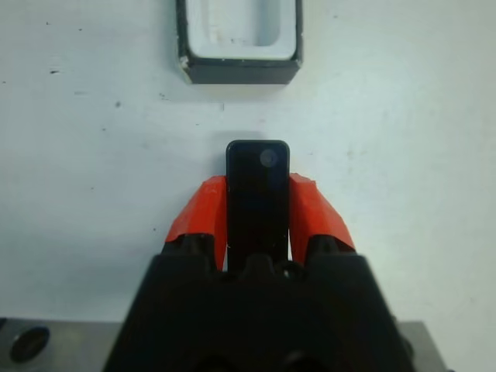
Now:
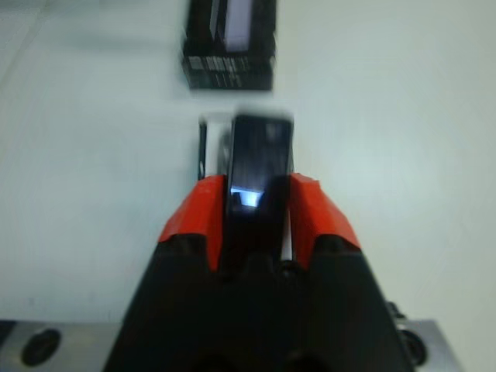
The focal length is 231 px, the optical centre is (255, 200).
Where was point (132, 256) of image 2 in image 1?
[89, 29]
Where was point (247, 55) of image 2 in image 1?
out of view
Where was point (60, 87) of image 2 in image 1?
out of view
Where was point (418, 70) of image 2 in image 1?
out of view
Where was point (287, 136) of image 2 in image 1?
moved
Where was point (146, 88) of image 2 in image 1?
out of view
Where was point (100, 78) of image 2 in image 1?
out of view
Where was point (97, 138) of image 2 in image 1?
out of view
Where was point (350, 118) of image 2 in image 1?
out of view
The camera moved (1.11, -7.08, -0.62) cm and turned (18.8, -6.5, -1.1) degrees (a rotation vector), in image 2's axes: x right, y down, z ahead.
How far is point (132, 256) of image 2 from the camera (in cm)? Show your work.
Same point in image 1: (89, 29)
Lens distortion: small
With the camera's turn undone = (89, 29) rotated by (-18.8, 6.5, 1.1) degrees = (149, 131)
Disparity in y = 131 − 256 = -125 px
Pixels from centre = 131 − 200 = -69 px
Depth = (focal length × move down − pixels from centre × move ahead) ÷ disparity = (231 × (-7.08) − (-69) × (-0.62)) ÷ (-125) = (-1635.48 − 42.78) ÷ (-125) = -1678.26 ÷ (-125) = 13.4 cm
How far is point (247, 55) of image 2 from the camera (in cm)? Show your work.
Same point in image 1: out of view, so can't triangulate
Depth ≈ 12.9 cm
